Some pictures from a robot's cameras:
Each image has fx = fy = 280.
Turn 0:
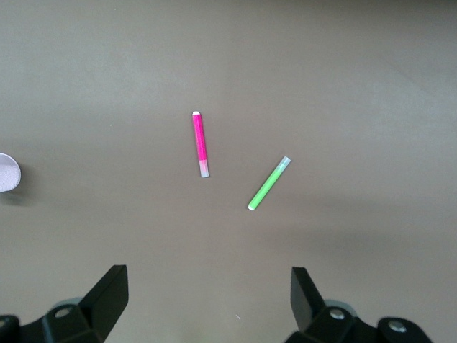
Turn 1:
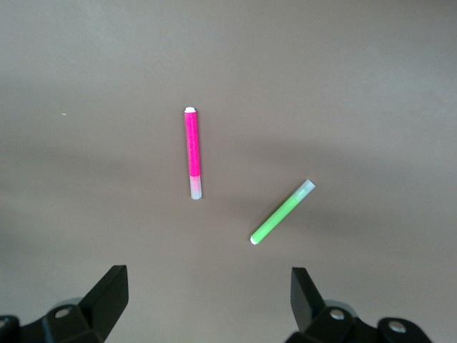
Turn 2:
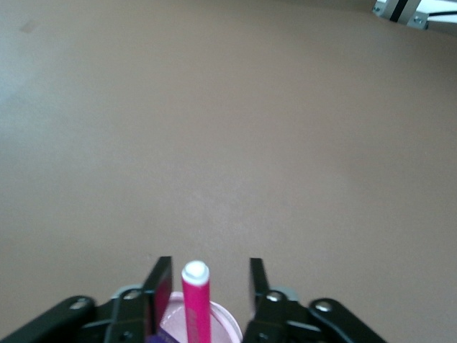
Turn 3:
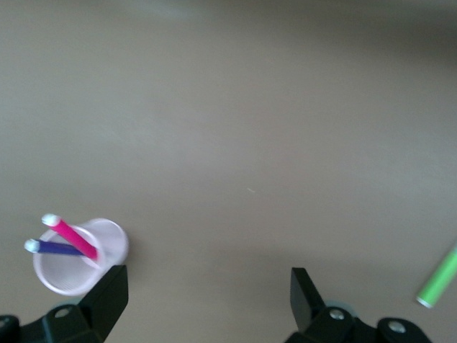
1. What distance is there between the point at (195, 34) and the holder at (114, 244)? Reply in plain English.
In the real scene, the point at (195, 34) and the holder at (114, 244) are separated by 14.7 inches, point to point.
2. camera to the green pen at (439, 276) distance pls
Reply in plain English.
From where the picture was taken, the green pen at (439, 276) is about 17.4 inches away.
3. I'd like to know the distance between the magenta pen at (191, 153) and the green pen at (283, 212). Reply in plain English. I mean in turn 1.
From the magenta pen at (191, 153) to the green pen at (283, 212) it is 6.4 inches.
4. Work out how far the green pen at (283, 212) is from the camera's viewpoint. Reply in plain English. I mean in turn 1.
The image puts the green pen at (283, 212) at a depth of 16.6 inches.
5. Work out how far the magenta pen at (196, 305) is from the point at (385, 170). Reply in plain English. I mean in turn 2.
The 3D distance between the magenta pen at (196, 305) and the point at (385, 170) comes to 10.0 inches.
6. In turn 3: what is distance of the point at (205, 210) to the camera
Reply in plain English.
Seen from the camera, the point at (205, 210) lies at a depth of 18.2 inches.
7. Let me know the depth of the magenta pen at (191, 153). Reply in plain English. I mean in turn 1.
Along the camera's viewing axis, the magenta pen at (191, 153) is 15.6 inches out.
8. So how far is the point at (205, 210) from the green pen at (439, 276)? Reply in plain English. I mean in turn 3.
The Euclidean distance from the point at (205, 210) to the green pen at (439, 276) measures 15.5 inches.
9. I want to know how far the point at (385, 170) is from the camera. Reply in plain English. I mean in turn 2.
The point at (385, 170) is at a depth of 12.0 inches.
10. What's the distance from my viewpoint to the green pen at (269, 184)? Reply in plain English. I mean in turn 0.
Along the camera's viewing axis, the green pen at (269, 184) is 22.4 inches out.
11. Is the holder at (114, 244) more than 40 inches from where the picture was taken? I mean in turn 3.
Nope.
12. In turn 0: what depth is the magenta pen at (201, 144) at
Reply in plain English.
The magenta pen at (201, 144) appears at a camera distance of 22.1 inches.
